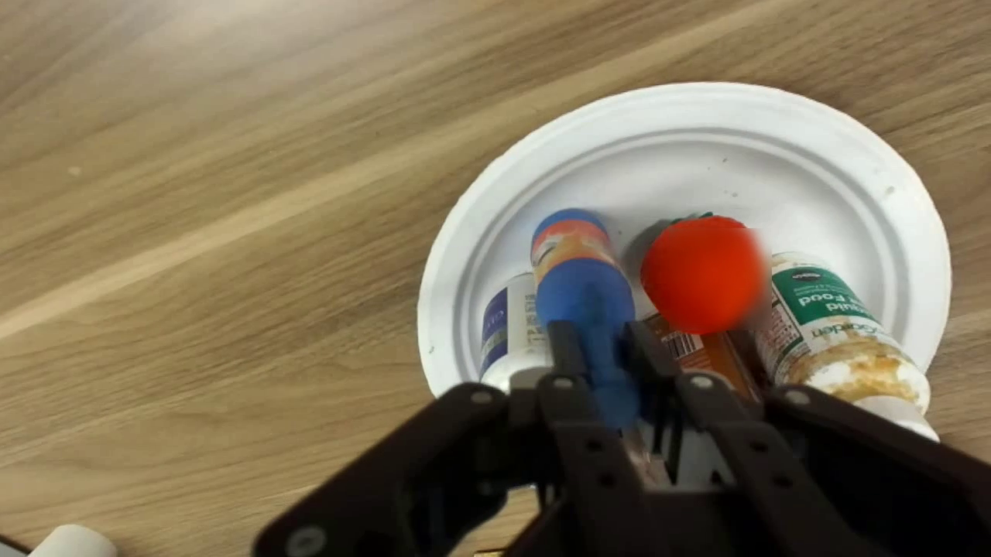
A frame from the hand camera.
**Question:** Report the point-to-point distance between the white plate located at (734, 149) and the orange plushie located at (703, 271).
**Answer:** 5.0 cm

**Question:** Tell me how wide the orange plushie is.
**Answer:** 4.4 cm

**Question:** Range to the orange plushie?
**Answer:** 20.4 cm

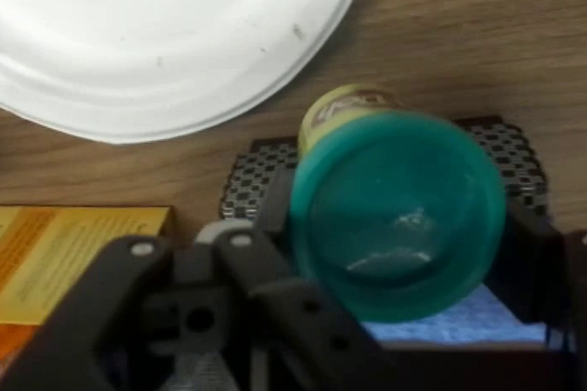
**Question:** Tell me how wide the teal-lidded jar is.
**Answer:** 4.9 cm

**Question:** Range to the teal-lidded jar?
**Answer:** 15.0 cm

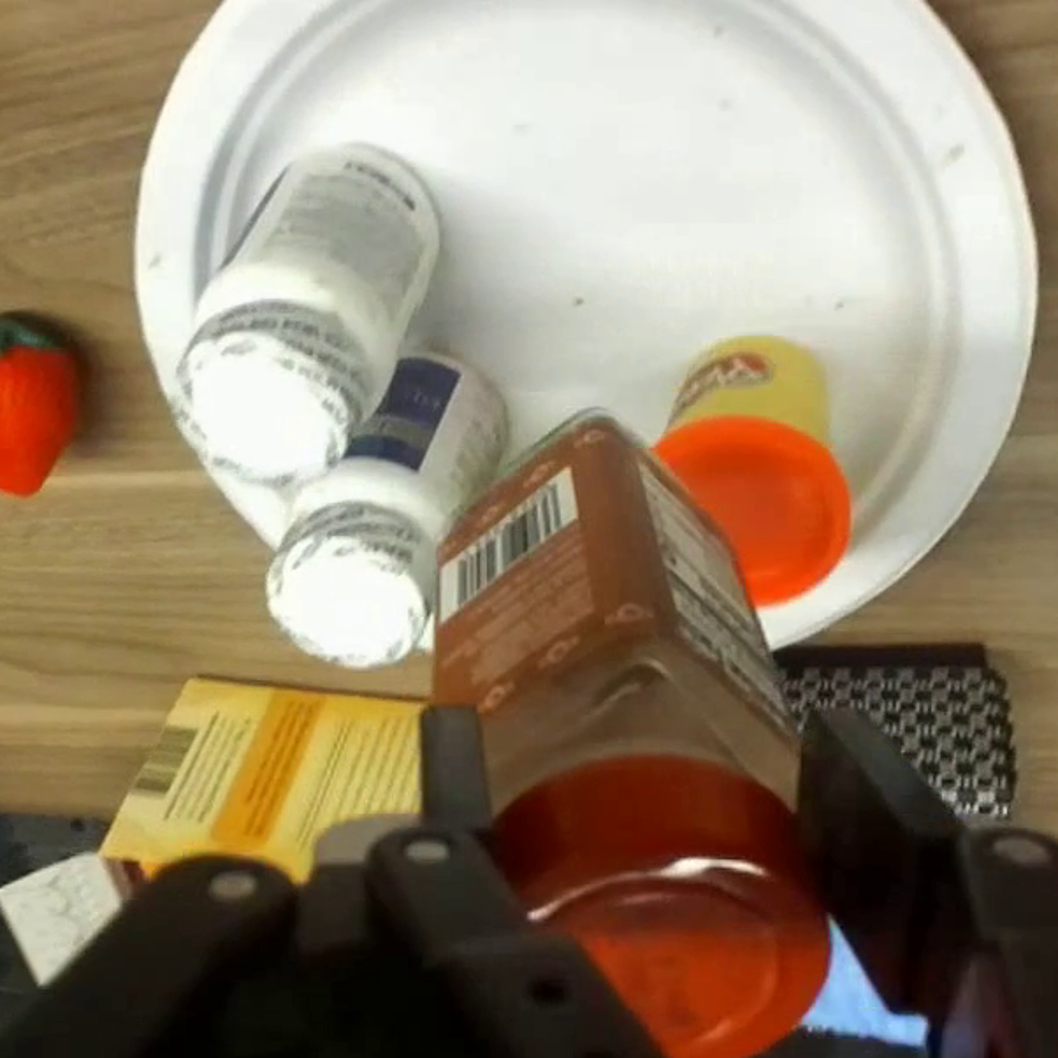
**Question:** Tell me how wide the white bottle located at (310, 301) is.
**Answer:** 4.3 cm

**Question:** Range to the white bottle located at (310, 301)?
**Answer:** 27.2 cm

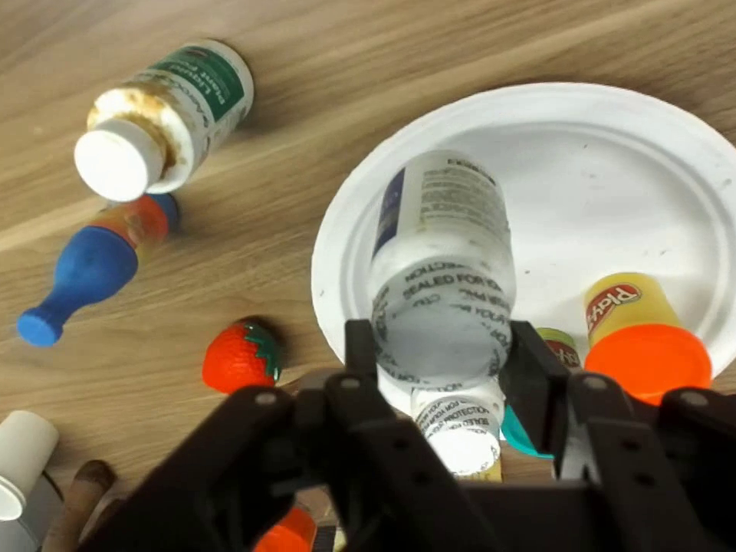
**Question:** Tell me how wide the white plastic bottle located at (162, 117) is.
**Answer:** 4.0 cm

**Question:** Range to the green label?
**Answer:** 22.8 cm

